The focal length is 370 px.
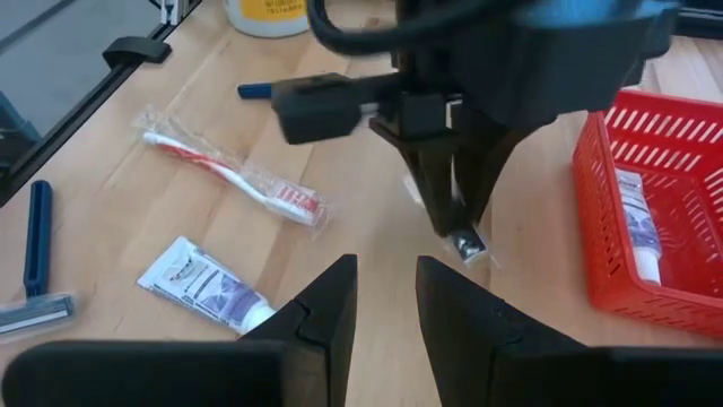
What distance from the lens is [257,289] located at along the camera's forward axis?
0.220 meters

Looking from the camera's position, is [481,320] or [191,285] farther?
[191,285]

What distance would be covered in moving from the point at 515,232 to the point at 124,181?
28.0 centimetres

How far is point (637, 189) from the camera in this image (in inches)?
9.96

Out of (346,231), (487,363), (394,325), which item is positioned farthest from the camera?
(346,231)

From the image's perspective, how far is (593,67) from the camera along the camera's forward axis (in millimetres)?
108

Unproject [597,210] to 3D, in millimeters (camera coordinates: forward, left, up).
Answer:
(223, -146, -4)

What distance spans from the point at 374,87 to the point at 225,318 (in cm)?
13.9

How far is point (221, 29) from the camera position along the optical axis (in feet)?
1.267

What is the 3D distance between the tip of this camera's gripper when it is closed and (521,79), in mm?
69

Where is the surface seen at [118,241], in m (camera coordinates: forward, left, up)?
(0.238, 0.158, -0.024)

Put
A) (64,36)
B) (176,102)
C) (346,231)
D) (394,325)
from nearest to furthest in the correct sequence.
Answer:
(394,325) < (346,231) < (176,102) < (64,36)

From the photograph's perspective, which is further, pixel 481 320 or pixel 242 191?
pixel 242 191

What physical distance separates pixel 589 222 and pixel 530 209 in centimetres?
3.7

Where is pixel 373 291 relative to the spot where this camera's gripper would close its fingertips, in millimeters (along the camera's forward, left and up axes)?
(112, 2, -33)

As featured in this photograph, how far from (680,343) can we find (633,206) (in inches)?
3.29

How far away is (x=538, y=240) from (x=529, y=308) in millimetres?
49

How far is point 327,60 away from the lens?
1.167 feet

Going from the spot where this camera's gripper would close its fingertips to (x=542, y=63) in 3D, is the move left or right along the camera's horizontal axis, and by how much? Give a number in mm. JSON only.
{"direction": "right", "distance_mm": 43}

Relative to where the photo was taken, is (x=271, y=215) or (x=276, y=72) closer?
(x=271, y=215)

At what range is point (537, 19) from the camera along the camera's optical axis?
0.102m

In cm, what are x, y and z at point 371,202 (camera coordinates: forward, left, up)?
(25.8, -0.8, 0.1)

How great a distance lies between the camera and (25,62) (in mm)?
1754

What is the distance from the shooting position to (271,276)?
226 mm

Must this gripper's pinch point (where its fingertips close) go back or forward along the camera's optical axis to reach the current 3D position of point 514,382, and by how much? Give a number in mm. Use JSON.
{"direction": "back", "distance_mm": 56}

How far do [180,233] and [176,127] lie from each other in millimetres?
100

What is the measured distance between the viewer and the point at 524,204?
0.259 meters
